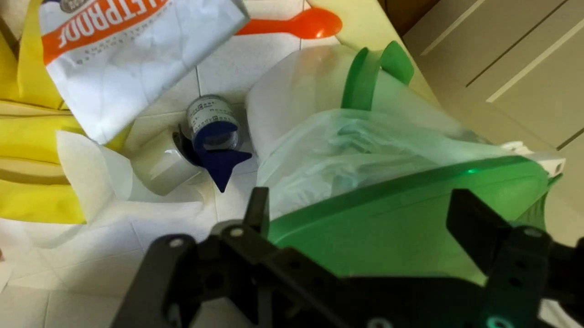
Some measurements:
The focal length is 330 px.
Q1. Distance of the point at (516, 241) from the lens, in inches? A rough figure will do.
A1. Roughly 4 in from the viewpoint.

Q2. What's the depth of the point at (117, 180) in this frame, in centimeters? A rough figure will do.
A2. It's 29 cm away.

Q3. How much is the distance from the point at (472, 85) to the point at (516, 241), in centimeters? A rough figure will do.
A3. Best guess: 120 cm.

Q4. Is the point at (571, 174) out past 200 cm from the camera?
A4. no

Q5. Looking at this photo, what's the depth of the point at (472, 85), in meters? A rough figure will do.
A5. Around 1.14 m.

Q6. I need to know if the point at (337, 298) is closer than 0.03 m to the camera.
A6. no

